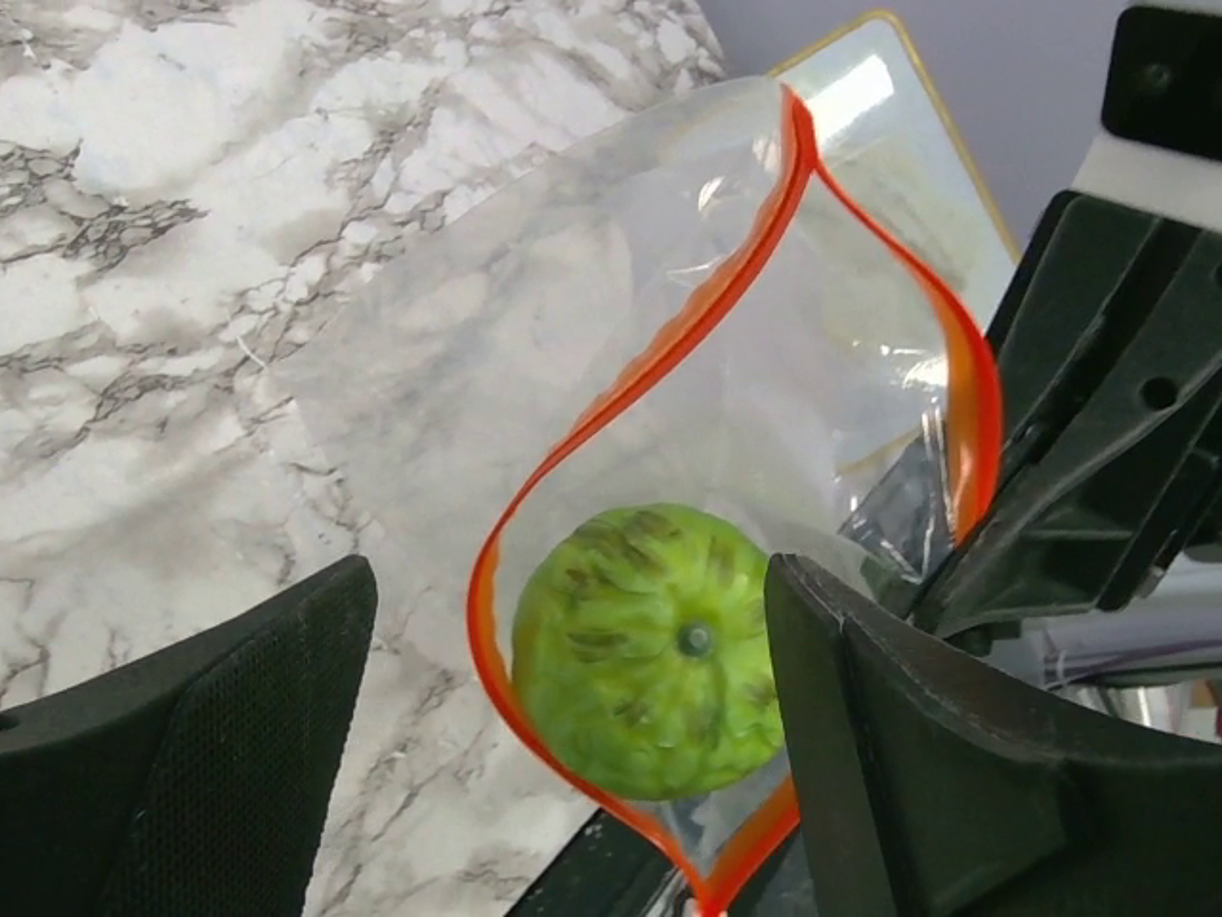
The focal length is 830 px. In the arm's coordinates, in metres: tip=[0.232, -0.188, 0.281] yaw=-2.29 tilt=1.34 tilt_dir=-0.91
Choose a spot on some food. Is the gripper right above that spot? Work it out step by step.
Food: at (644, 686)
Going straight down, the gripper lands at: (181, 707)
Offset right in the image ≈ 0.038 m
Offset up in the image ≈ -0.015 m (measured in the arm's xy plane; from this camera angle, the point appears above the landing spot)
Image right, in the arm's axes = (cos(yaw), sin(yaw)) = (cos(-2.29), sin(-2.29)) = (-0.659, -0.752)
Image up, in the arm's axes = (-sin(yaw), cos(yaw)) = (0.752, -0.659)
Move = offset right × image right + offset up × image up = 0.038 × (-0.659, -0.752) + (-0.015) × (0.752, -0.659) = (-0.036, -0.019) m
New position = tip + move = (0.232, -0.188) + (-0.036, -0.019) = (0.196, -0.207) m
Distance to move = √((-0.036)² + (-0.019)²) = 0.041 m
Lined up (within 0.02 m)? 0.041 ≥ 0.02, so no
